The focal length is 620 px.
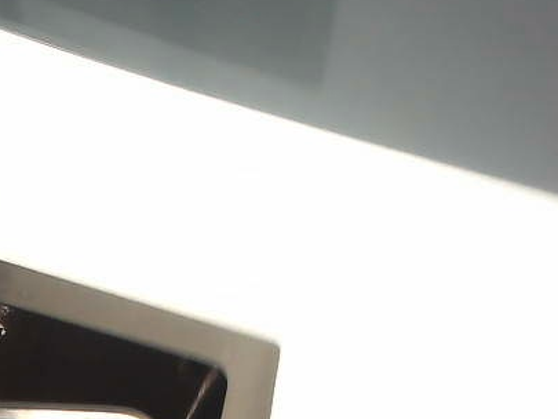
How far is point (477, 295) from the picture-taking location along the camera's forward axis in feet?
1.340

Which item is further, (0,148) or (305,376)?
(0,148)

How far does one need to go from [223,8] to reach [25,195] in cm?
15.6

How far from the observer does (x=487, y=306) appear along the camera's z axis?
1.327 feet

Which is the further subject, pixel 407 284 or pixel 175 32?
pixel 407 284

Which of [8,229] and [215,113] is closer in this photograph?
[8,229]

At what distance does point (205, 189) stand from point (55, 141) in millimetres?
101

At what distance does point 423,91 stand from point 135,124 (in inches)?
6.80

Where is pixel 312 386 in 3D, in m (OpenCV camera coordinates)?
(0.017, 0.092, 0.329)

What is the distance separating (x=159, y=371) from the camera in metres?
0.313

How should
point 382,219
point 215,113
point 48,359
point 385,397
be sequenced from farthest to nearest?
point 382,219 → point 215,113 → point 385,397 → point 48,359

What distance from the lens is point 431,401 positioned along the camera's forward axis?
34.4 cm

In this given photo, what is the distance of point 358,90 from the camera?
0.371 meters

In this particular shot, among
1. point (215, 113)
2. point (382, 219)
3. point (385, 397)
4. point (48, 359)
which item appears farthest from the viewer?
point (382, 219)

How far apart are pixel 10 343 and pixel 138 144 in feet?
0.503

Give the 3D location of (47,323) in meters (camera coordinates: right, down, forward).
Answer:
(-0.116, 0.057, 0.305)

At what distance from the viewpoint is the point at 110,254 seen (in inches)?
13.67

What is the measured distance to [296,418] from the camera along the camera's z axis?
0.314m

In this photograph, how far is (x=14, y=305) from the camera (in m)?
0.302

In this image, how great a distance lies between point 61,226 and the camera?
34.9 centimetres

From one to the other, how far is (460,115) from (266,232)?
0.439ft

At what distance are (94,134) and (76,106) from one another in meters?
0.022

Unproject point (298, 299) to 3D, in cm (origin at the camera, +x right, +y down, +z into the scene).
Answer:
(1.1, 5.2, 36.6)
